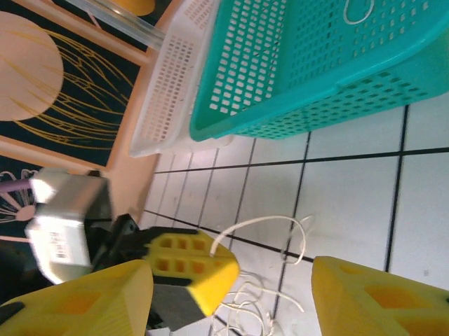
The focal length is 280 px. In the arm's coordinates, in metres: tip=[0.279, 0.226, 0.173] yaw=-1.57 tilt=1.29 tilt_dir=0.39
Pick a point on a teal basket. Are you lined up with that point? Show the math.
Teal basket: pixel (290, 70)
Where the gripper would land if it went straight down: (441, 315)
Offset right in the image ~ -0.044 m
Offset up in the image ~ 0.295 m
Image right, in the arm's axes = (cos(yaw), sin(yaw)) = (cos(-1.57), sin(-1.57)) = (0.001, -1.000)
Image up, in the arm's axes = (-sin(yaw), cos(yaw)) = (1.000, 0.001)
Move = offset right * image right + offset up * image up = -0.044 * (0.001, -1.000) + 0.295 * (1.000, 0.001) = (0.295, 0.044) m
Target = tip + move = (0.279, 0.226) + (0.295, 0.044) = (0.574, 0.270) m
Length of the move = sqrt(0.295**2 + 0.044**2) = 0.298 m
Lined up (within 0.02 m)? 0.298 >= 0.02, so no
